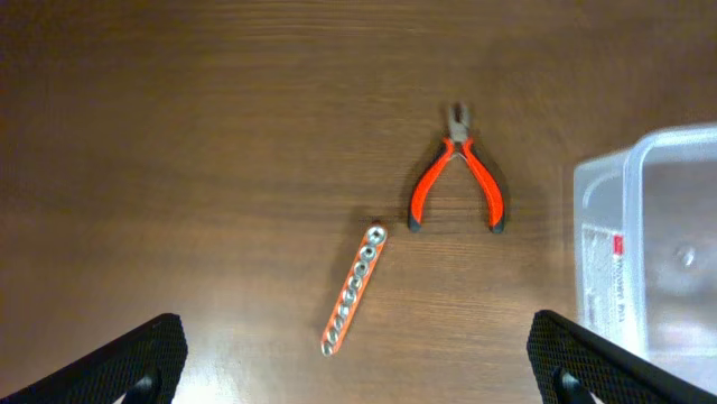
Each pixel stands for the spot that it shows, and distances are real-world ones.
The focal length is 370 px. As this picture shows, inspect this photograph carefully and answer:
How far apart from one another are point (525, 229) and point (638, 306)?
4.28 inches

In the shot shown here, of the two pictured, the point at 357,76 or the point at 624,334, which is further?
the point at 357,76

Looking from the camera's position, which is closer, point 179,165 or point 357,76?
point 357,76

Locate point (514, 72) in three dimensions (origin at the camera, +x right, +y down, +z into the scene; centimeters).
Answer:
(13.1, -11.0, 30.4)

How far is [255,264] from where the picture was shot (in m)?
0.34

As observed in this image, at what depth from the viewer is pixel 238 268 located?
13.29 inches

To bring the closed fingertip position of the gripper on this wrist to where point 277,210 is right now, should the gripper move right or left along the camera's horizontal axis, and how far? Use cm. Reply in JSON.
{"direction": "left", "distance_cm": 7.4}

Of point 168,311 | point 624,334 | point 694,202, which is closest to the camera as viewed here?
point 624,334

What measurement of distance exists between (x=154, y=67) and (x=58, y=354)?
11.84 inches

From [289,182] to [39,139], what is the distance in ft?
0.85

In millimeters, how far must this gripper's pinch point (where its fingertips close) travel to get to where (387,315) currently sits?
238

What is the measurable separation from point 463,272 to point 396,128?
0.449 ft

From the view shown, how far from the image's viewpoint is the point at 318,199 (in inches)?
12.86

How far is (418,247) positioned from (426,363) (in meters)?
0.10

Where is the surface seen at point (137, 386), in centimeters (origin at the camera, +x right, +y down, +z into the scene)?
(-4.8, 4.0, 7.8)

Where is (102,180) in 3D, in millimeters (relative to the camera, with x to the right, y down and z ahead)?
(-250, -22, 351)

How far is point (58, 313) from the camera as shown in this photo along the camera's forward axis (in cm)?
36.1

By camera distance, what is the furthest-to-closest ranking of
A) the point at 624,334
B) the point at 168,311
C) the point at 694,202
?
the point at 168,311 → the point at 694,202 → the point at 624,334

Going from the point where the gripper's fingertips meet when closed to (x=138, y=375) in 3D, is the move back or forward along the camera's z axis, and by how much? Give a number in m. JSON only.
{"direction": "back", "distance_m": 0.019}

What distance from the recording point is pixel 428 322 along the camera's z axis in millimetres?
319

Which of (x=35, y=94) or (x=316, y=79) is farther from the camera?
(x=35, y=94)

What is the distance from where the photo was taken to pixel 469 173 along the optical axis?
1.019ft

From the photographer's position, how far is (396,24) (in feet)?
1.03

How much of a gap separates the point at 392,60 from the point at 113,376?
30.2 centimetres

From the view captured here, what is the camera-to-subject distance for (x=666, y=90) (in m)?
0.29

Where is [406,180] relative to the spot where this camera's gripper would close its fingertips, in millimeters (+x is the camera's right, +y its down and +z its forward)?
(42, -54, 222)

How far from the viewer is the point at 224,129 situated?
0.34 meters
